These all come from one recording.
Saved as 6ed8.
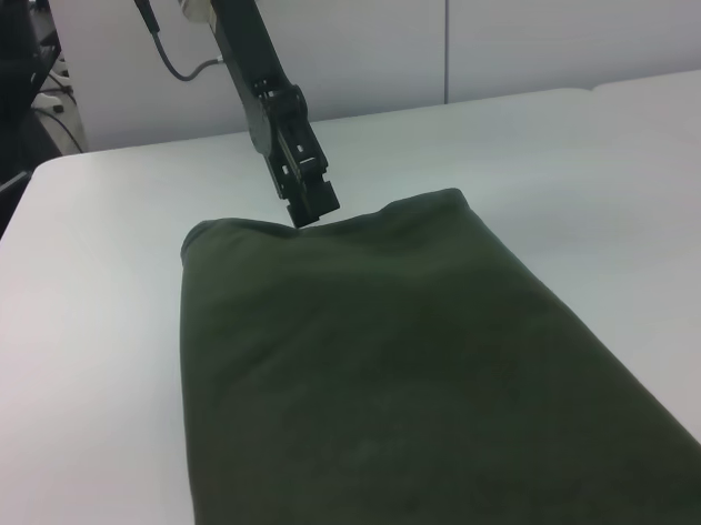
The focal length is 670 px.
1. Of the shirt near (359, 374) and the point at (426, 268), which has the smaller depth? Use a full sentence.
Between the shirt near (359, 374) and the point at (426, 268), the one closer to the camera is the shirt near (359, 374).
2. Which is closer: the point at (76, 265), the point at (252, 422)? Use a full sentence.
From the camera's viewpoint, the closer of the point at (76, 265) and the point at (252, 422) is the point at (252, 422).
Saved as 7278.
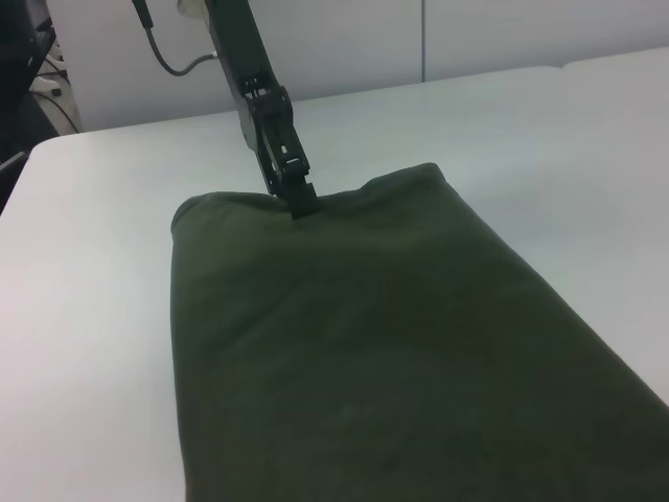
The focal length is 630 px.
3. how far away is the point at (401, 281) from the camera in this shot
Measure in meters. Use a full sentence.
From the look of it, the point at (401, 281) is 0.383m from the camera.
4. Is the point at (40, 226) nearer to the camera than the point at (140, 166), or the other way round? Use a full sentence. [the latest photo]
Checking the point at (140, 166) against the point at (40, 226), the one with less depth is the point at (40, 226).
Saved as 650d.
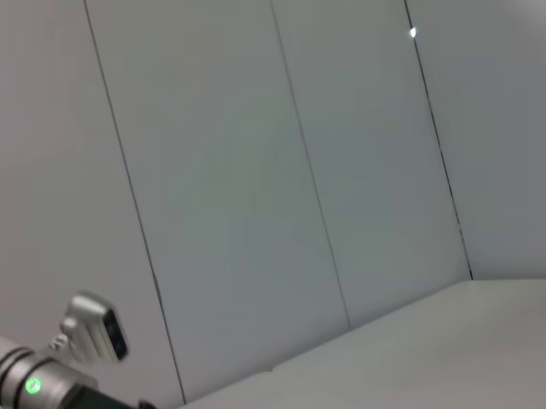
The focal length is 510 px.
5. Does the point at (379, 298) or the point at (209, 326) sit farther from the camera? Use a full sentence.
For the point at (379, 298) versus the point at (209, 326), the deeper object is the point at (379, 298).
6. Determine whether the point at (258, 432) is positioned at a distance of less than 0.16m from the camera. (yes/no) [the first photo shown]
No.
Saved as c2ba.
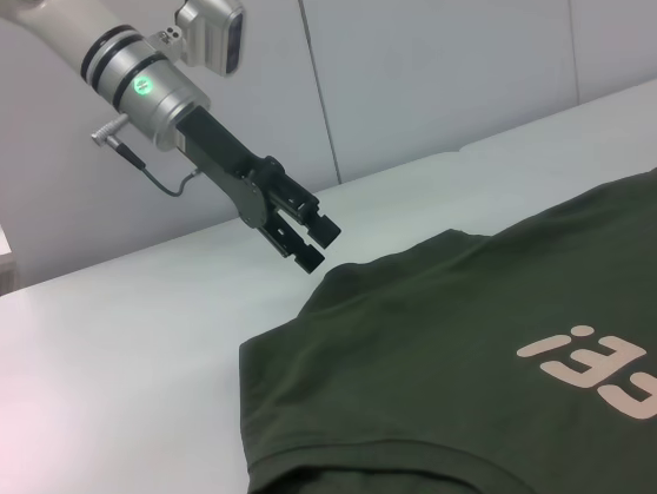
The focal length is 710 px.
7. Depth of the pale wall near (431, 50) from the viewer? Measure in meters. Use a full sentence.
The estimated depth of the pale wall near (431, 50) from the camera is 0.933m.
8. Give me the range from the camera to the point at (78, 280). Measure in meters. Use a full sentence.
The distance from the camera to the point at (78, 280) is 0.771m.
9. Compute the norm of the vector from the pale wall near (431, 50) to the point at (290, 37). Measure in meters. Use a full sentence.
The estimated distance from the point at (290, 37) to the pale wall near (431, 50) is 0.193m.
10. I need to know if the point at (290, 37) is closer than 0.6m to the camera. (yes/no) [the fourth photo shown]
No.
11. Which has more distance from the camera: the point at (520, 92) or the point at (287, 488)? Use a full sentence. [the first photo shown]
Ranking the point at (287, 488) and the point at (520, 92) by depth, the farther comes out as the point at (520, 92).
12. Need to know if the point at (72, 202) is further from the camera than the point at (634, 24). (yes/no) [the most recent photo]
No.
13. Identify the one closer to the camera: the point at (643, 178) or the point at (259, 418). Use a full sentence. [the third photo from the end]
In the depth comparison of the point at (643, 178) and the point at (259, 418), the closer one is the point at (259, 418).
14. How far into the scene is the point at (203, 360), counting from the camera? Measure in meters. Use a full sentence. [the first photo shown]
Relative to the camera, the point at (203, 360) sits at a depth of 0.348m.
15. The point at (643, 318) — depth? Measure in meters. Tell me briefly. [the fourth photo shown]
The camera depth at the point at (643, 318) is 0.437m.
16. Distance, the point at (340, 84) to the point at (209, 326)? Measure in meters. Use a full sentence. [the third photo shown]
The distance from the point at (340, 84) to the point at (209, 326) is 0.597m.
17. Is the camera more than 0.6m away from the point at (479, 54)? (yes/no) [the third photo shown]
Yes.
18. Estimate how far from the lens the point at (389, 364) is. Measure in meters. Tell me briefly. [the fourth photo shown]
The point at (389, 364) appears at a camera distance of 0.452m.
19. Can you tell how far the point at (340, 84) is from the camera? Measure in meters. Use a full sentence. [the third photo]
The picture puts the point at (340, 84) at a depth of 1.154m.
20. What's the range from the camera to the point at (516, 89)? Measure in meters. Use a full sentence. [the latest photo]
The z-distance from the camera to the point at (516, 89) is 0.990m.
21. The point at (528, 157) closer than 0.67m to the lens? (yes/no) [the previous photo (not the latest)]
No.
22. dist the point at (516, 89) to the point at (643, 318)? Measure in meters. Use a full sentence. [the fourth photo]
The distance separating the point at (516, 89) and the point at (643, 318) is roughly 0.616m.
